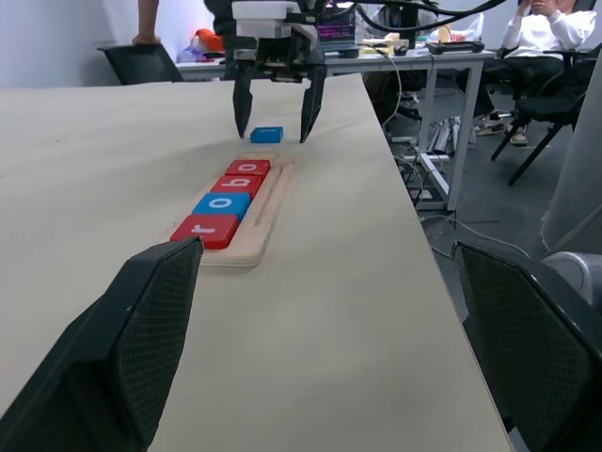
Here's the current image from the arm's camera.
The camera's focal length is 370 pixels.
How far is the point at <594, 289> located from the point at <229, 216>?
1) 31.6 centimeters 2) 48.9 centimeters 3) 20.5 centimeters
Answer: 1) 31.6 centimeters
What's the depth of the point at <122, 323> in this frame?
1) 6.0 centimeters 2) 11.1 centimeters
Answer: 1) 6.0 centimeters
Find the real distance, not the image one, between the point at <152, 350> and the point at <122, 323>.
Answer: 1.1 centimeters
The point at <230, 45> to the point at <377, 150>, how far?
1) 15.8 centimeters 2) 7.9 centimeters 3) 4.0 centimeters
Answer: 1) 15.8 centimeters
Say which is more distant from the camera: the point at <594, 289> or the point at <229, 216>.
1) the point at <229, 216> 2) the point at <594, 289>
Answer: 2) the point at <594, 289>
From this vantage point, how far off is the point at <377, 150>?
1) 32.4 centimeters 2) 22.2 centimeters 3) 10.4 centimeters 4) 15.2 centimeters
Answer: 1) 32.4 centimeters
